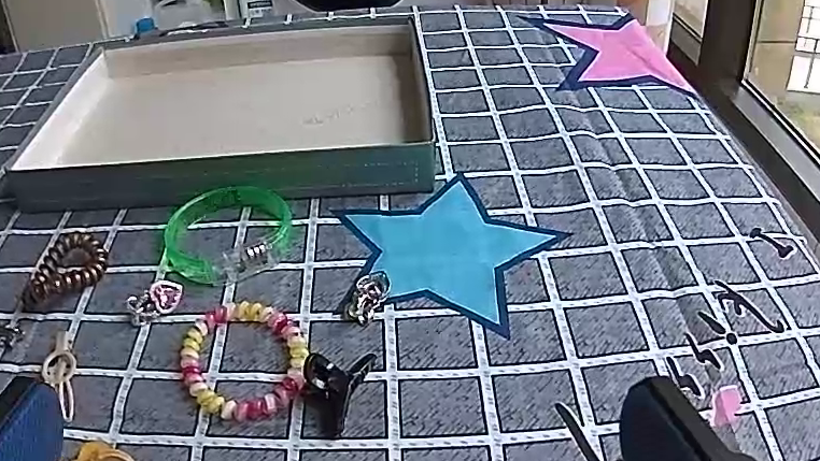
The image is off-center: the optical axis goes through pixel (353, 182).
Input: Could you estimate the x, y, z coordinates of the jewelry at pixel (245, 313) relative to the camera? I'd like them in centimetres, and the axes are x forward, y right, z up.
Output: (33.3, -4.7, -6.0)
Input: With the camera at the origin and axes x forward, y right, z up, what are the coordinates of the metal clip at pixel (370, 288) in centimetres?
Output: (34.4, 1.7, -4.9)
